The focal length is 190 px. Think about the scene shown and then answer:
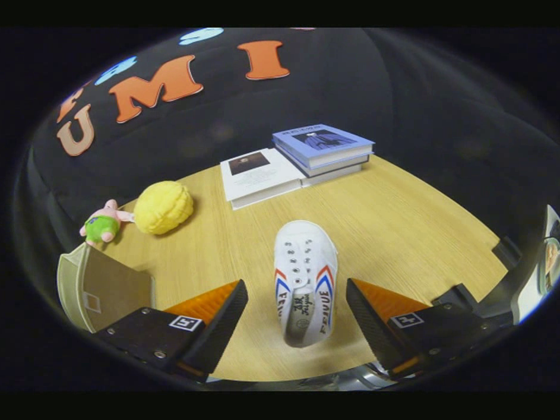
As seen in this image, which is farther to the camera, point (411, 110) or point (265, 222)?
point (411, 110)

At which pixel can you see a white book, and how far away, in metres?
(258,174), 0.448 metres

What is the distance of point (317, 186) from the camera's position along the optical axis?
1.367 ft

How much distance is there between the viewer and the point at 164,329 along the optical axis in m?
0.06

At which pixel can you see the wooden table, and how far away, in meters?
[415,227], 0.276 meters

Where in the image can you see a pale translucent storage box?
(94, 287)

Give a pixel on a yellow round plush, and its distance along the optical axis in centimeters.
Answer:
(164, 207), 35.0 centimeters

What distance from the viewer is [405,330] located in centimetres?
5.7

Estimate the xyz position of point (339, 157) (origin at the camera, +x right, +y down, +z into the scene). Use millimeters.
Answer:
(119, -124, 371)

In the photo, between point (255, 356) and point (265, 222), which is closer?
point (255, 356)

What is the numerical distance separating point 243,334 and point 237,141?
0.69 meters

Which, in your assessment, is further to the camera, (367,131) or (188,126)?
(367,131)

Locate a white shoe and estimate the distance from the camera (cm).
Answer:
(305, 281), 18.3 cm

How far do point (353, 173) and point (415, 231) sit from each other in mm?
225

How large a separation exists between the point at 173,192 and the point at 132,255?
0.22 meters

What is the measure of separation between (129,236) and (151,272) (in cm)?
23.0

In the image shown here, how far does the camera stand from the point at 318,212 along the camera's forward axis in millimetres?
352

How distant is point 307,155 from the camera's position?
1.142 feet

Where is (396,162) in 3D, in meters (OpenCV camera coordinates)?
(0.554, -0.270, 0.787)

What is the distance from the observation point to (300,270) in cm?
19.4

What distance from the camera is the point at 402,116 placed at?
2.048 ft

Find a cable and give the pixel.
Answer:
(557,230)

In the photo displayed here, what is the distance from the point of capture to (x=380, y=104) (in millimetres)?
680
